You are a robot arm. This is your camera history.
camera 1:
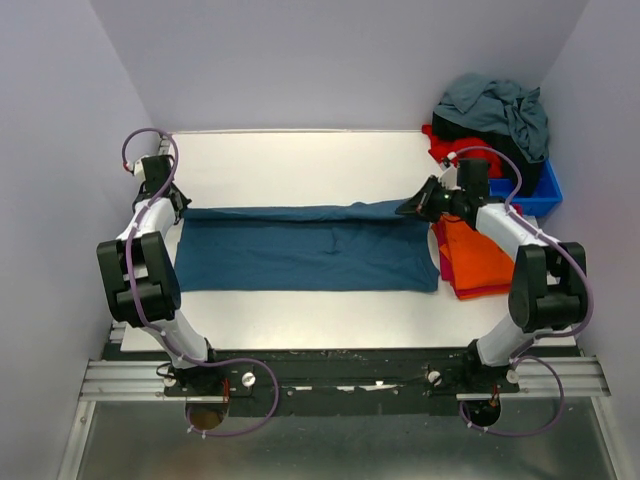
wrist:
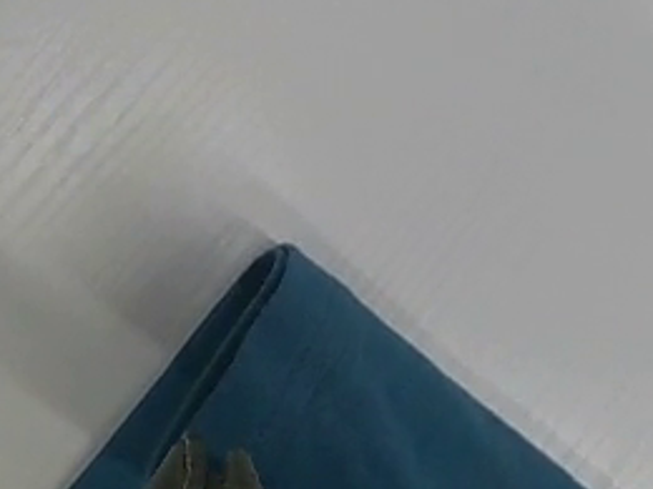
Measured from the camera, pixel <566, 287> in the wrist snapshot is 23.5 centimetres away.
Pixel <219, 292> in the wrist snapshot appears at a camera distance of 21.7 centimetres.
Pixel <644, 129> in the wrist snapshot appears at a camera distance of 23.9 centimetres.
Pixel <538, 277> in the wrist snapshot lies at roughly 23.3 centimetres from the camera.
